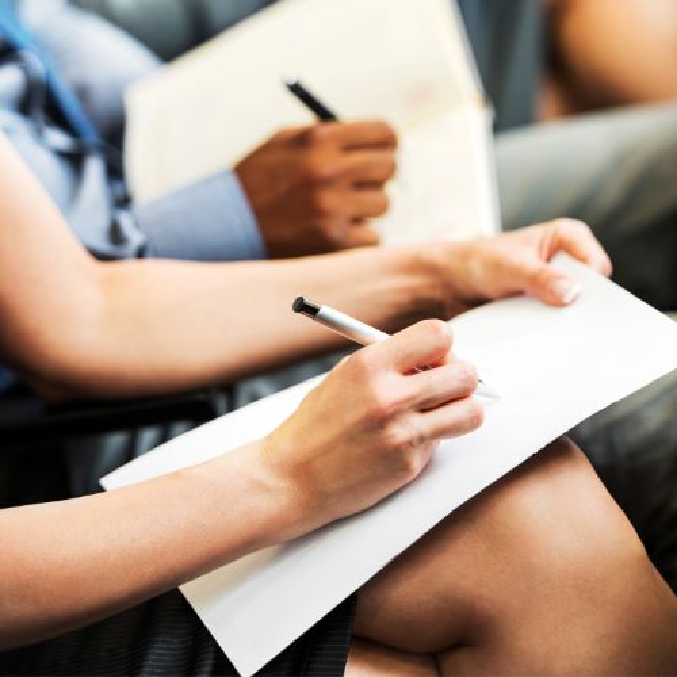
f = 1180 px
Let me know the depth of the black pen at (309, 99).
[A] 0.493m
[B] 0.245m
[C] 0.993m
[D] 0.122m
[C]
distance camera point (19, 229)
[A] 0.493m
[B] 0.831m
[B]
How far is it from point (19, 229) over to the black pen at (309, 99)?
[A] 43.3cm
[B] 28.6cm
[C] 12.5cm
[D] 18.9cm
[B]
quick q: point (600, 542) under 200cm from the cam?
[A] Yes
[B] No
[A]
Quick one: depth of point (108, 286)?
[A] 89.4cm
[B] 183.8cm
[A]
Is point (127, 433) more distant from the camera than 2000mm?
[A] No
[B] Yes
[A]
